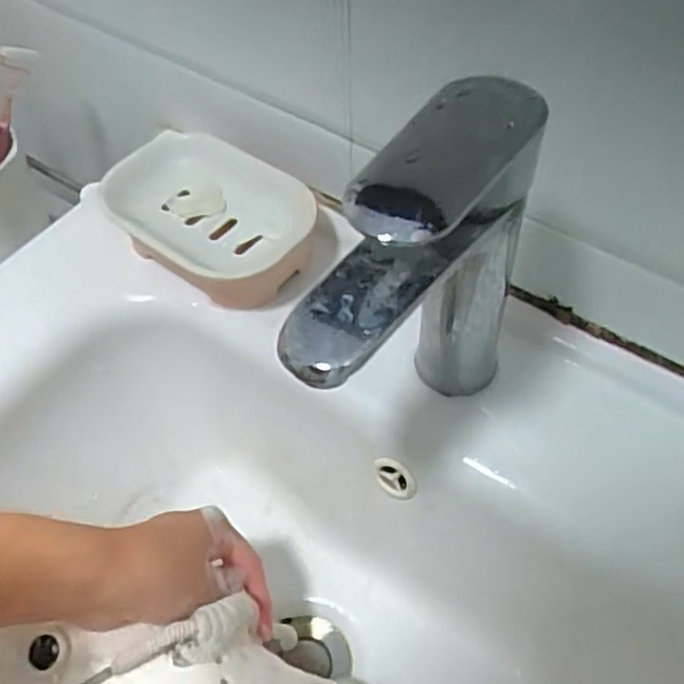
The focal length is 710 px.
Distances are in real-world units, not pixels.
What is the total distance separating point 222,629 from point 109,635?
0.182ft

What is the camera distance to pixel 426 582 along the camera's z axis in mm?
433

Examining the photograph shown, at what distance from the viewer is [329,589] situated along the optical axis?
0.47m

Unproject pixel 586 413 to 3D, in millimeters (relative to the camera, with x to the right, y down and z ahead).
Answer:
(138, 40, 399)

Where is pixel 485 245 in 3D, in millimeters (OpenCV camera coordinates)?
(61, -41, 300)

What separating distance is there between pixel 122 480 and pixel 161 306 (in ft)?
0.43

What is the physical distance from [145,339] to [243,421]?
0.09 meters

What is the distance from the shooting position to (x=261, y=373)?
0.48 metres

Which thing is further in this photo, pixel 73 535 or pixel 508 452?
pixel 508 452

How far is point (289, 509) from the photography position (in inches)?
19.20

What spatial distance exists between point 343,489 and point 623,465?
0.17 metres

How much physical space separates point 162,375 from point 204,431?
5.0cm

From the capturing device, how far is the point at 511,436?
399 mm

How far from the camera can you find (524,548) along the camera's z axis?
398 millimetres

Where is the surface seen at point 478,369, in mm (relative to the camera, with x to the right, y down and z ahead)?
(77, 15, 399)

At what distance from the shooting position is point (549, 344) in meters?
0.42

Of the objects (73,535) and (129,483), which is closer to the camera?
(73,535)

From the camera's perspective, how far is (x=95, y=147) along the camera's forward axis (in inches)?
26.64

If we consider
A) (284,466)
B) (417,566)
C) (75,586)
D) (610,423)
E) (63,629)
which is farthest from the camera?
(284,466)

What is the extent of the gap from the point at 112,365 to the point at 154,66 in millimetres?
227

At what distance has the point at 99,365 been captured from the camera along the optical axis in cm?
48.5

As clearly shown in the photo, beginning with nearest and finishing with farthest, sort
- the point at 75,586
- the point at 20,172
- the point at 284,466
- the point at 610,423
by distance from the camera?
1. the point at 75,586
2. the point at 610,423
3. the point at 284,466
4. the point at 20,172
